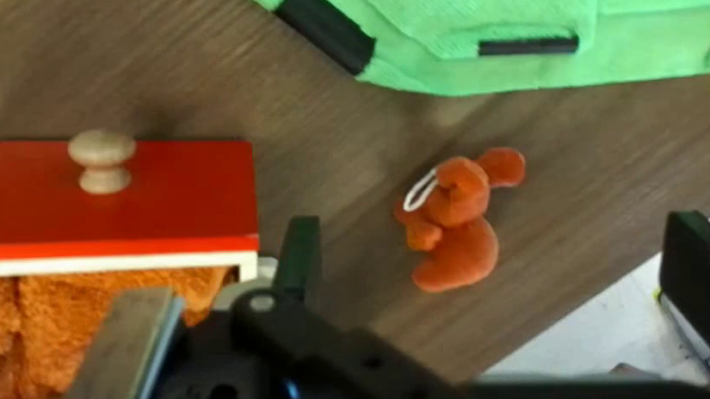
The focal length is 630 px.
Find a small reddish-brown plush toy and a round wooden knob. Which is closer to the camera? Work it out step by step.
Small reddish-brown plush toy: pixel (451, 232), depth ≈ 31.6 cm
Round wooden knob: pixel (99, 148), depth ≈ 23.0 cm
Comparison: 23.0 < 31.6
Closer: round wooden knob
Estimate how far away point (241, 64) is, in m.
0.28
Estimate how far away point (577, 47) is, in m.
0.29
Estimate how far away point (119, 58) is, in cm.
27.0
